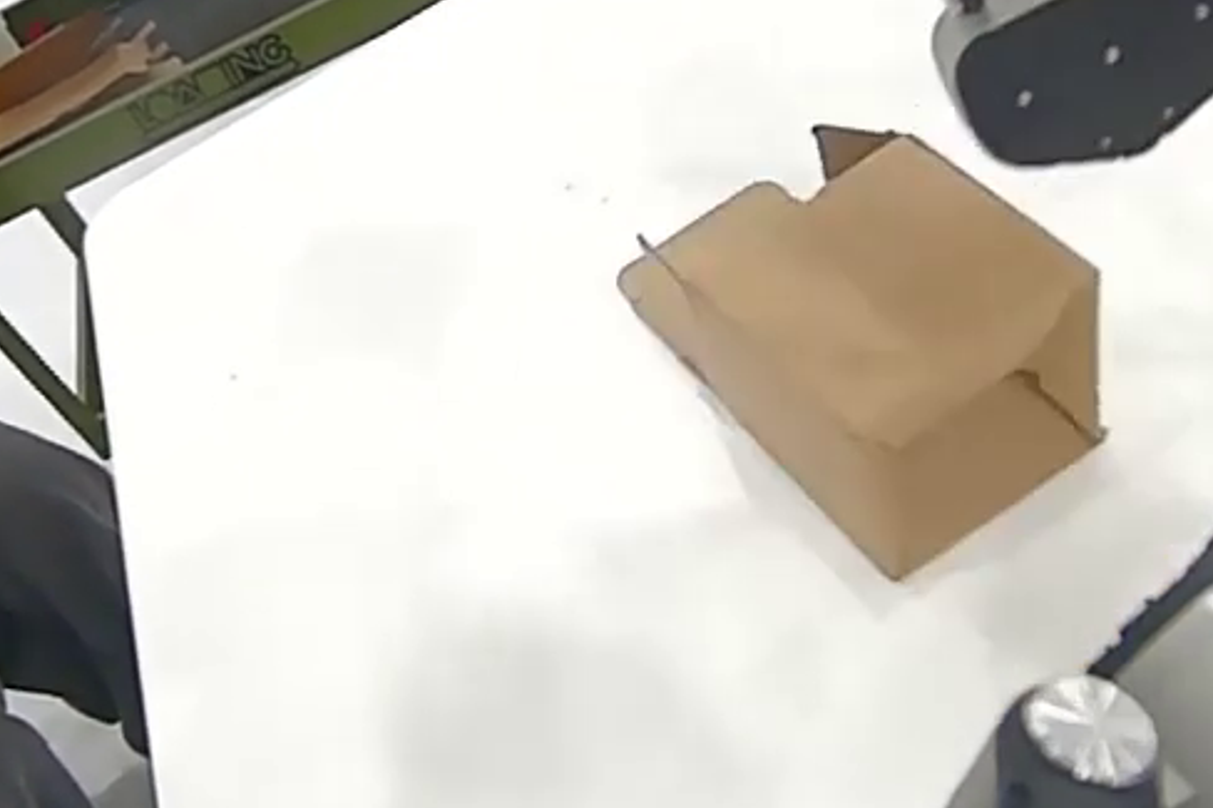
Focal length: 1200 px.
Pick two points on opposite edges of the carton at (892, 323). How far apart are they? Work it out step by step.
Real size ≈ 12.6 cm
Edges: (761, 184), (1043, 482)
Size in pixels = sqrt((1043 - 761)^2 + (482 - 184)^2) = 410 px
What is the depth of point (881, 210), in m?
0.355
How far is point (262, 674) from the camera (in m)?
0.446
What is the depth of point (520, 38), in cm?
63.0
